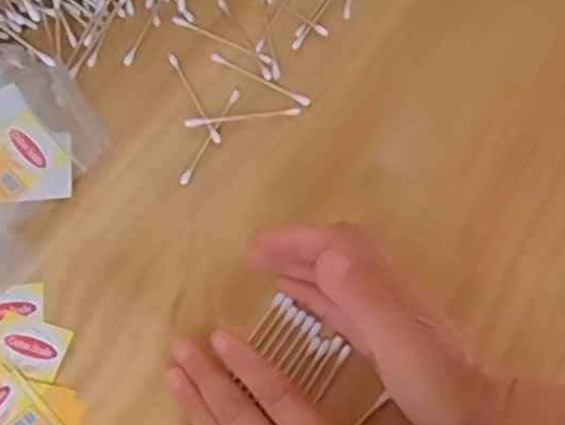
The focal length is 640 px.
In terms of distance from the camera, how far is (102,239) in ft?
1.211

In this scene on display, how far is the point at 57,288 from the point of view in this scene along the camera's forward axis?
35.6cm

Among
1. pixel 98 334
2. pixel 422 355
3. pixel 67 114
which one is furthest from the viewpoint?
pixel 67 114

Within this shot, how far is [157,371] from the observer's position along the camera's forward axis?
13.53 inches

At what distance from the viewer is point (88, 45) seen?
0.417m

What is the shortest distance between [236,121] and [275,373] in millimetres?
164

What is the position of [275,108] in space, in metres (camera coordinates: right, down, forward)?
(-0.004, -0.066, 0.405)

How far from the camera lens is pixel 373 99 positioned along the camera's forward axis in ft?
1.349

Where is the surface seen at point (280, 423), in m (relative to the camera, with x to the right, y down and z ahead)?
(-0.001, 0.100, 0.302)

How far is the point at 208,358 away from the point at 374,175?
0.151m

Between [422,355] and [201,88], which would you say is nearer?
[422,355]

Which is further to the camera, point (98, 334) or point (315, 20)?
point (315, 20)

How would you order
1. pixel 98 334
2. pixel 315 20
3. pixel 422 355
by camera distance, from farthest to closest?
pixel 315 20 → pixel 98 334 → pixel 422 355

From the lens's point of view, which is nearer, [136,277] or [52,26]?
[136,277]

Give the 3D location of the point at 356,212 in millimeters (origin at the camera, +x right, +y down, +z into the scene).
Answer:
(45, 0, 384)

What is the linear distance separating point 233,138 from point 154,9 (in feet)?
0.370

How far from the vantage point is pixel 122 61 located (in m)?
0.412

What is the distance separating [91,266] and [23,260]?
0.122 feet

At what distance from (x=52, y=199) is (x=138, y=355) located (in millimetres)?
102

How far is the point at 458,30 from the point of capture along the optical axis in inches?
17.26

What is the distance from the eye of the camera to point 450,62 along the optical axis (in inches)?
16.83

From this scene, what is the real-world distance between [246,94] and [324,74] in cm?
5.3

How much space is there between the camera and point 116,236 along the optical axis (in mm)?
370
